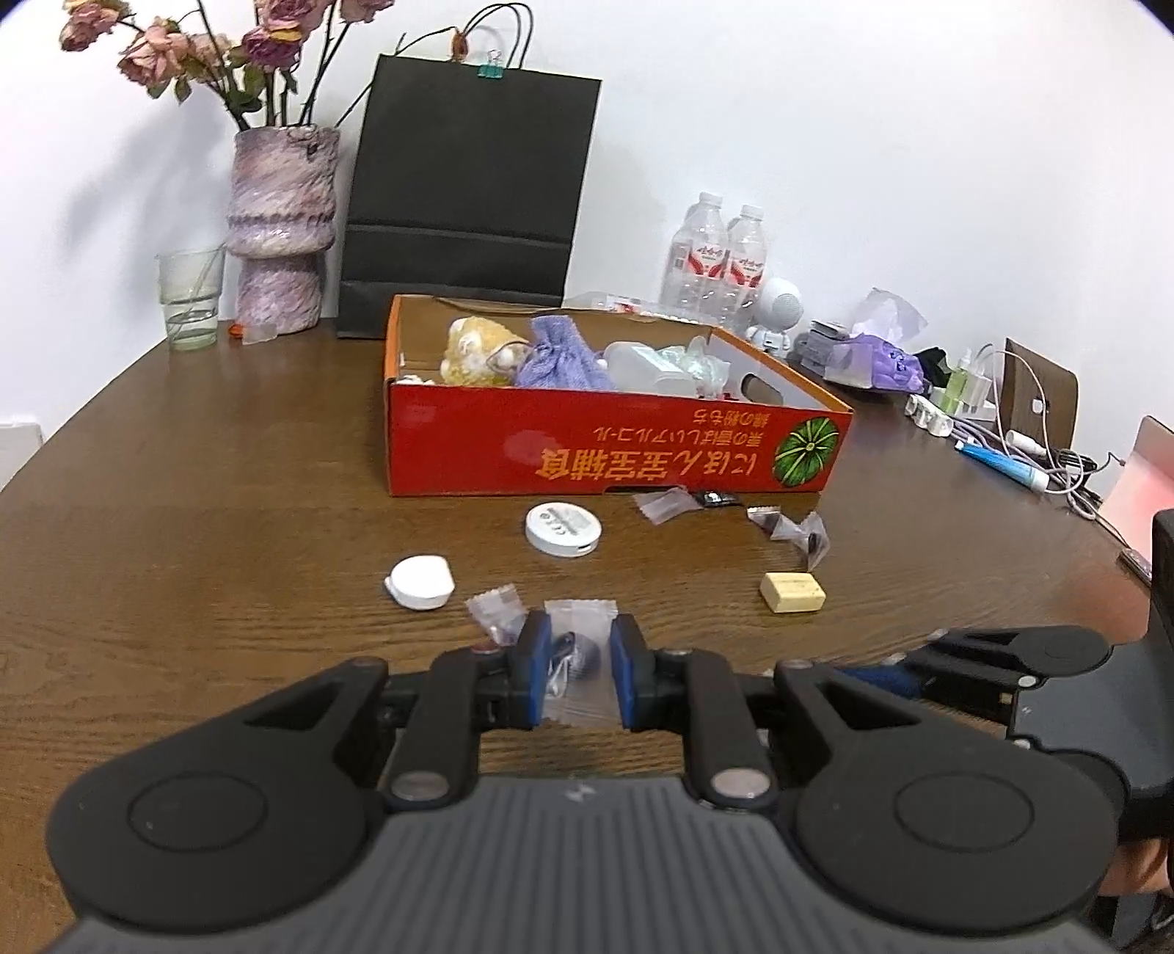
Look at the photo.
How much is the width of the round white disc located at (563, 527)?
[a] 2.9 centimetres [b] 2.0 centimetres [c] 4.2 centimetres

c

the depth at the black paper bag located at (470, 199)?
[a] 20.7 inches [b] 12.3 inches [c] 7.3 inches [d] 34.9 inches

a

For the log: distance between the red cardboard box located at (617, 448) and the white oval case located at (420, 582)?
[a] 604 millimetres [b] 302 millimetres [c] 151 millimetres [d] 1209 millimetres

c

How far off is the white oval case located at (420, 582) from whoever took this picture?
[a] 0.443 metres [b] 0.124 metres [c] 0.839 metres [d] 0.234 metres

d

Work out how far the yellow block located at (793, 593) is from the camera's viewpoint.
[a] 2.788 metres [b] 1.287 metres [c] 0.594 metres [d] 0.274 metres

d

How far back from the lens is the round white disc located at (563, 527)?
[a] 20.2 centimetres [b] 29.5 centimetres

b

